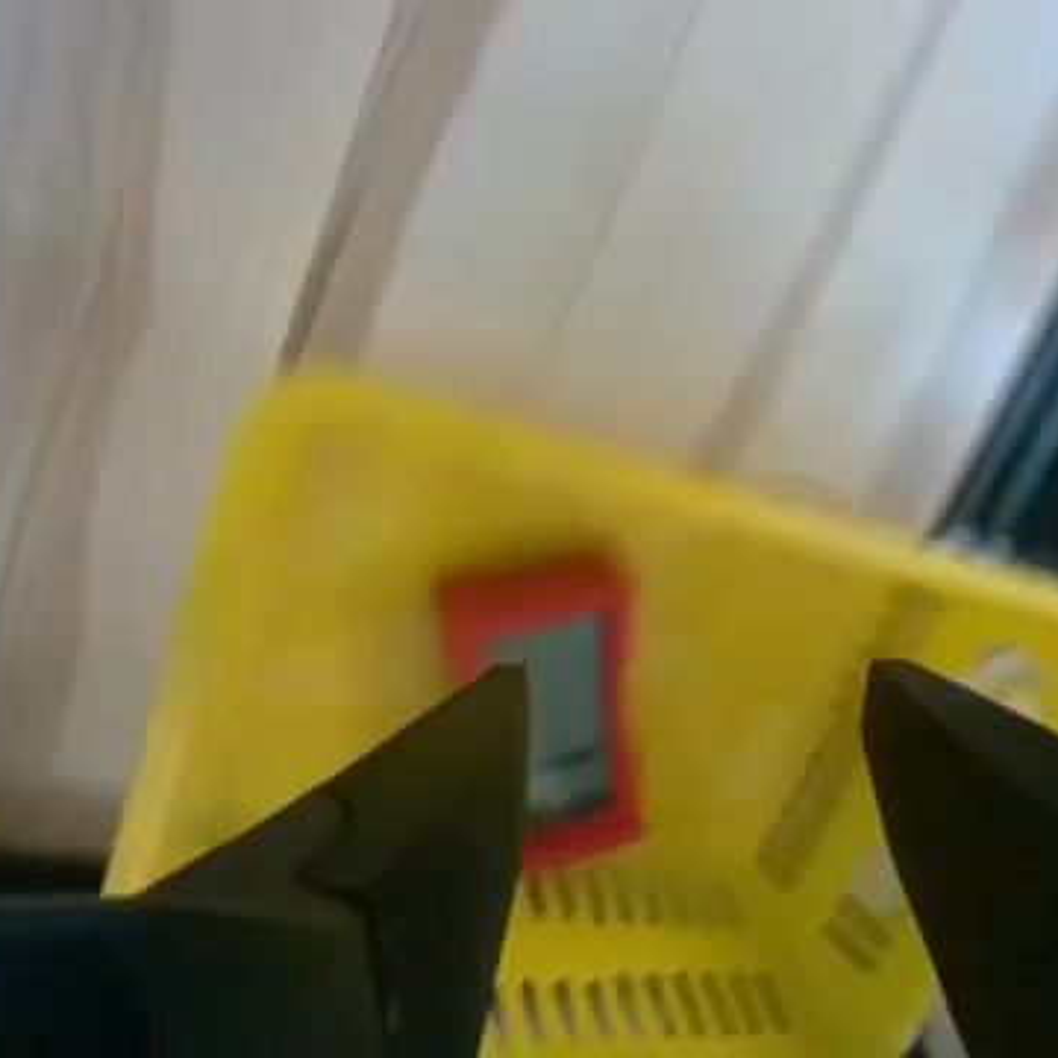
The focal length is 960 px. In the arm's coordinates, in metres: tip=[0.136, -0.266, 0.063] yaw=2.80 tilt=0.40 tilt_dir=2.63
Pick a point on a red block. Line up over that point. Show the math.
Red block: pixel (553, 700)
Where the gripper would land: (521, 488)
Gap right in the picture ≈ 0.001 m
Gap up in the picture ≈ -0.040 m
Picture right, in the arm's axes = (cos(yaw), sin(yaw)) = (cos(2.80), sin(2.80)) = (-0.942, 0.335)
Picture up, in the arm's axes = (-sin(yaw), cos(yaw)) = (-0.335, -0.942)
Move = gap right · picture right + gap up · picture up = 0.001 · (-0.942, 0.335) + (-0.040) · (-0.335, -0.942) = (0.012, 0.038) m
Target = tip + move = (0.136, -0.266) + (0.012, 0.038) = (0.148, -0.228) m
Length of the move = √(0.012² + 0.038²) = 0.040 m
Lined up before moving (within 0.02 m)? 0.040 ≥ 0.02, so no
